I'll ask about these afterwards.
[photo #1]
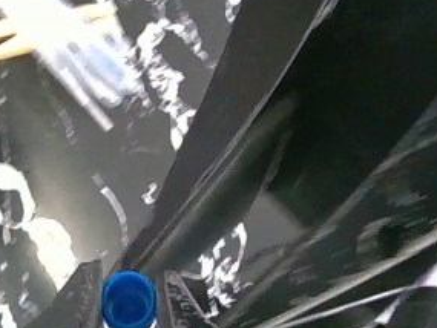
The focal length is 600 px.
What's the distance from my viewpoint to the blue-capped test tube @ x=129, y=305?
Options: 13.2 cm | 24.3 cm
13.2 cm
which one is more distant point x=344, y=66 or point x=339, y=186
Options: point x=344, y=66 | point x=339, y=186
point x=339, y=186
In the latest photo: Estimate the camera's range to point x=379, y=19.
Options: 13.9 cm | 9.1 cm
13.9 cm
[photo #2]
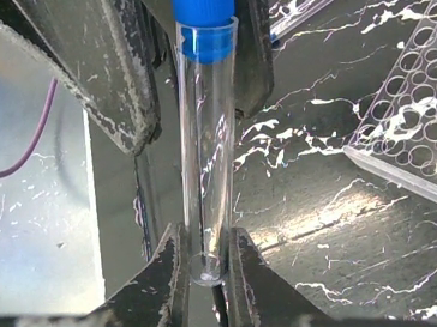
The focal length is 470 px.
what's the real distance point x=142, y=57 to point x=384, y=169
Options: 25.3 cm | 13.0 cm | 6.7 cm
25.3 cm
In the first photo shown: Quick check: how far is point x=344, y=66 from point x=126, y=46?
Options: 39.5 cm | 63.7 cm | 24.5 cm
24.5 cm
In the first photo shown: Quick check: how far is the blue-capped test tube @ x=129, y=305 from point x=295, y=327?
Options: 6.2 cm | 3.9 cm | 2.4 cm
6.2 cm
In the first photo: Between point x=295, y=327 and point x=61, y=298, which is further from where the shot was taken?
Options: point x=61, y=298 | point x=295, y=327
point x=295, y=327
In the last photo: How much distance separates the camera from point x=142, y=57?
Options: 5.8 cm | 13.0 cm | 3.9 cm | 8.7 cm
8.7 cm
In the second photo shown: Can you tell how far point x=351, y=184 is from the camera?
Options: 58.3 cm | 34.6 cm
34.6 cm
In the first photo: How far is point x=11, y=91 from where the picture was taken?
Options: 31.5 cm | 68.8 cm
31.5 cm
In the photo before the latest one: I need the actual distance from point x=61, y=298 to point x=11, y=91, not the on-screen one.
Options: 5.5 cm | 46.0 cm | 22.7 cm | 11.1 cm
22.7 cm
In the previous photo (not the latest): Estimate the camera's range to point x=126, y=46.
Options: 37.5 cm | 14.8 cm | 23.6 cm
37.5 cm
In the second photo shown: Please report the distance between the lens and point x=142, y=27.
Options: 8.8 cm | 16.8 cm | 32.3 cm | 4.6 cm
8.8 cm
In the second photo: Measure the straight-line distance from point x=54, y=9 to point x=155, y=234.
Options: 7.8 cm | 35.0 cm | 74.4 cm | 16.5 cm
35.0 cm
